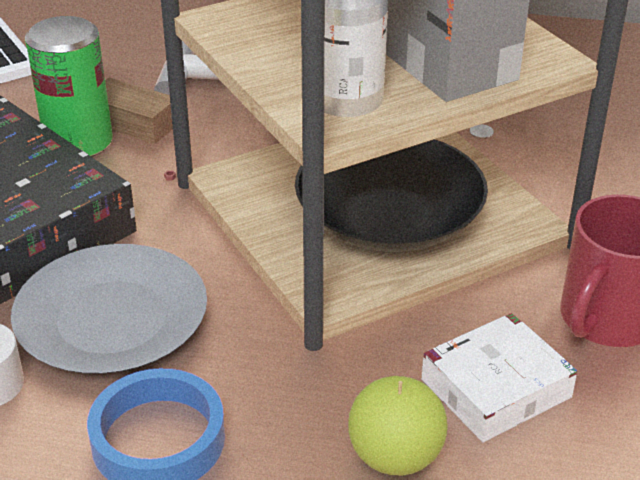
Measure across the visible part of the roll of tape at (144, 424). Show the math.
Physical size ≈ 9.4 cm
Edges: (87, 424), (223, 424)
Apparent size = 223 − 87 = 136 px
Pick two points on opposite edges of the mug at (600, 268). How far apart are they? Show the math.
Physical size ≈ 11.4 cm
Edges: (600, 196), (600, 343)
Apparent size = 343 − 196 = 147 px
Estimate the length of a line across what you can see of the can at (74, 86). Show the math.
Physical size ≈ 6.2 cm
Edges: (35, 92), (104, 82)
Apparent size = √((104 − 35)² + (92 − 82)²) = 70 px
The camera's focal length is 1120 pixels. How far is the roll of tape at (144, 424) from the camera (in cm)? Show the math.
Depth = focal length × physical size / apparent size = 1120 × 9.4 / 136 = 77.4 cm
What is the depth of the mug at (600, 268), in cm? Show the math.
Depth = focal length × physical size / apparent size = 1120 × 11.4 / 147 = 86.9 cm
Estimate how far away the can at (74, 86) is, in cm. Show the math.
Depth = focal length × physical size / apparent size = 1120 × 6.2 / 70 = 99.2 cm
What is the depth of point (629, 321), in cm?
84.9
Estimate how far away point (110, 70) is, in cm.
120.2
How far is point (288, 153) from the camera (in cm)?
105.0
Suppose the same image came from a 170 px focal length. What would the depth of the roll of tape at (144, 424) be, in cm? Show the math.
Depth = focal length × physical size / apparent size = 170 × 9.4 / 136 = 11.8 cm
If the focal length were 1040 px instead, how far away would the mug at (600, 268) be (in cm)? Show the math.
Depth = focal length × physical size / apparent size = 1040 × 11.4 / 147 = 80.7 cm
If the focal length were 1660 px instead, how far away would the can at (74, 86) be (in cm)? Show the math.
Depth = focal length × physical size / apparent size = 1660 × 6.2 / 70 = 147.0 cm
